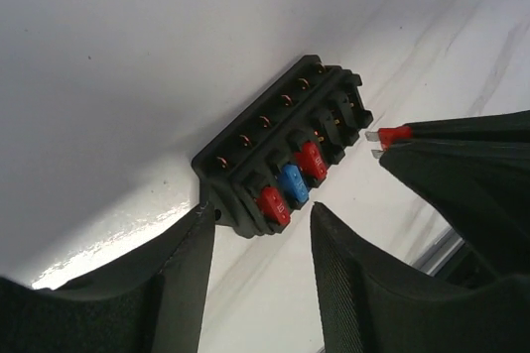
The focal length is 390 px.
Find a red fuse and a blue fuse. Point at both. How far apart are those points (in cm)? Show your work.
Red fuse: pixel (269, 202), depth ≈ 16.2 cm
Blue fuse: pixel (292, 182), depth ≈ 16.9 cm
Difference across the image ≈ 1.3 cm
Depth difference = 16.9 - 16.2 = 0.7 cm
Total distance = sqrt(difference across the image^2 + depth difference^2) = sqrt(1.3^2 + 0.7^2) = 1.5 cm
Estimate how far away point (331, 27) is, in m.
0.224
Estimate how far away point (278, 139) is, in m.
0.173
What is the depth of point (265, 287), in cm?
22.1
